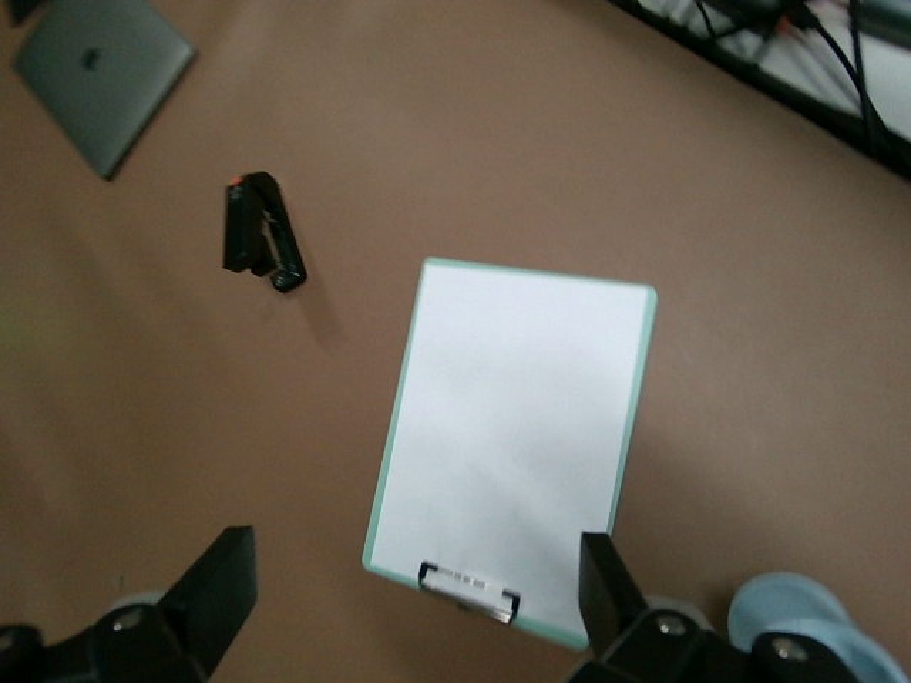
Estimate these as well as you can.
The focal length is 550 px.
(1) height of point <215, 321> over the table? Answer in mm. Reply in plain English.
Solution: Point <215, 321> is 0 millimeters above the table.
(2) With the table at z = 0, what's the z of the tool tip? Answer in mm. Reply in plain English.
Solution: To bring its tips level with the table, the hand must descend 333 millimeters.
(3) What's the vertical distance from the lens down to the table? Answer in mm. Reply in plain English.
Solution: The lens's height over the table is 488 millimeters.
